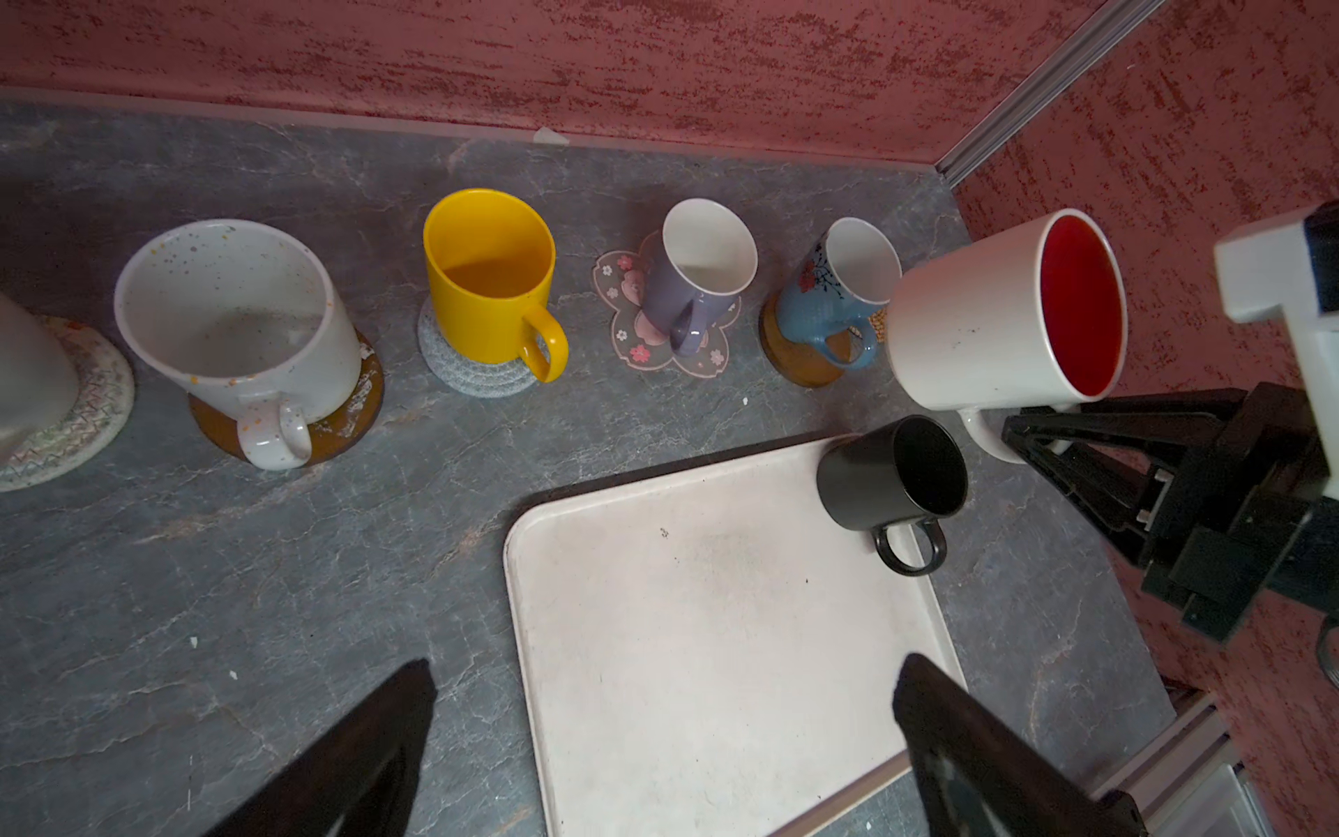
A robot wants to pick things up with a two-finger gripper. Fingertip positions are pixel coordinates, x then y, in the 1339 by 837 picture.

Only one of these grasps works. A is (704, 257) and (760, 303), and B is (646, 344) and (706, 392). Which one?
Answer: A

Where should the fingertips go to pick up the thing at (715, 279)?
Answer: [[643, 251], [712, 330]]

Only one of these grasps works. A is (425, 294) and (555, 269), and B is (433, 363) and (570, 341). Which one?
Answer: A

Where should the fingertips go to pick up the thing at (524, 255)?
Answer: [[423, 296], [559, 288]]

